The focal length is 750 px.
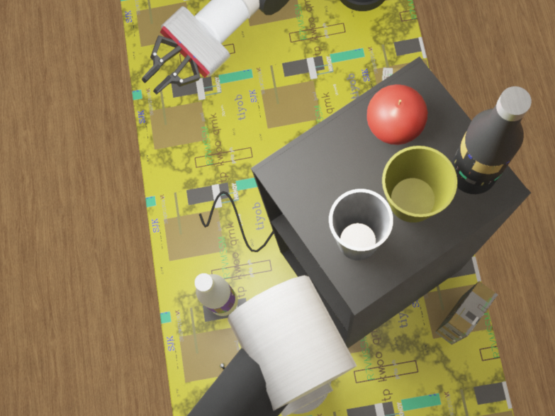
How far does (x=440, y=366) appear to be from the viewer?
1.43m

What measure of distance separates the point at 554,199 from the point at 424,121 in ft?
5.38

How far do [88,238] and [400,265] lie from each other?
1738 millimetres

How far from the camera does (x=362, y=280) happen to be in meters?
0.93

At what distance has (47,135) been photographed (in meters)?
2.59

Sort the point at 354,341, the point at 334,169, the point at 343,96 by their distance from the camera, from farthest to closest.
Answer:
the point at 343,96
the point at 354,341
the point at 334,169

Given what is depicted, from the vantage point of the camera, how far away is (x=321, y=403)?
56.15 inches

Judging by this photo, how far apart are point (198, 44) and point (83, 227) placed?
1373mm

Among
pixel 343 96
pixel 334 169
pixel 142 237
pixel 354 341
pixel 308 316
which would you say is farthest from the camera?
pixel 142 237

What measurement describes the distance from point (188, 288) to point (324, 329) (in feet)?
2.55

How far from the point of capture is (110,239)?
2.48m

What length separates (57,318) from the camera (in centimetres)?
242.6

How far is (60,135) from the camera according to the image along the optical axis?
8.497 ft

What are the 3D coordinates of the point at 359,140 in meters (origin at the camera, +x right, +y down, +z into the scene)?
(0.108, -0.088, 0.981)

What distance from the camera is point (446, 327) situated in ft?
4.37

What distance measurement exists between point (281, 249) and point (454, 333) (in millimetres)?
364

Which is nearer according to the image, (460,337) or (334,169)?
(334,169)

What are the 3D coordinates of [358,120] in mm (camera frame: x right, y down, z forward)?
(106, -115, 988)

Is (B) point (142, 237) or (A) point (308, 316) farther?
(B) point (142, 237)

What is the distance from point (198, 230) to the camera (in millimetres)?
1536

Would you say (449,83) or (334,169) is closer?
(334,169)

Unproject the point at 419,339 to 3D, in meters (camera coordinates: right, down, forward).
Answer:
(0.274, 0.254, 1.448)

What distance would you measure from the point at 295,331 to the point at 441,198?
28.2 centimetres
